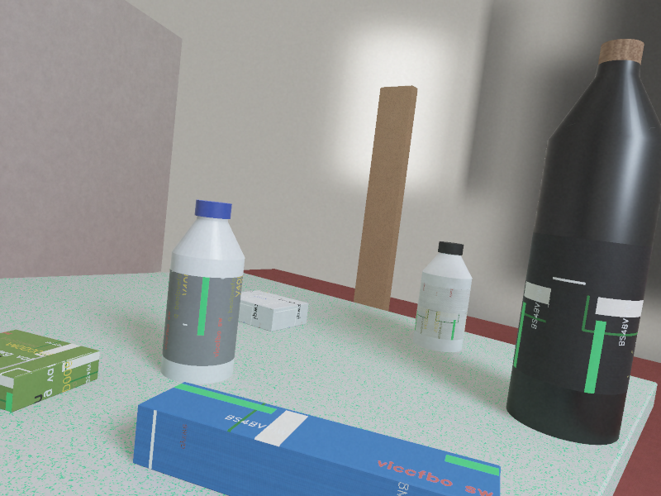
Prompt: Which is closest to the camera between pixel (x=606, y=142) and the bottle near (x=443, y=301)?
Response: Pixel (x=606, y=142).

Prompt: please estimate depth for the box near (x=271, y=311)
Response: 59.1 centimetres.

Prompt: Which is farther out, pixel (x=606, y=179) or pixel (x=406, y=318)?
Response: Pixel (x=406, y=318).

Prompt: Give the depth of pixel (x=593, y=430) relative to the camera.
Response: 38.0 centimetres.

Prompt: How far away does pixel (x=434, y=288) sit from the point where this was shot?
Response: 59.5 centimetres.

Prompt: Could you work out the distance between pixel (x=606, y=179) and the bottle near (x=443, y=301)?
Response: 26.0 centimetres.

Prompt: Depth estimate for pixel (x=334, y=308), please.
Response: 76.7 centimetres.

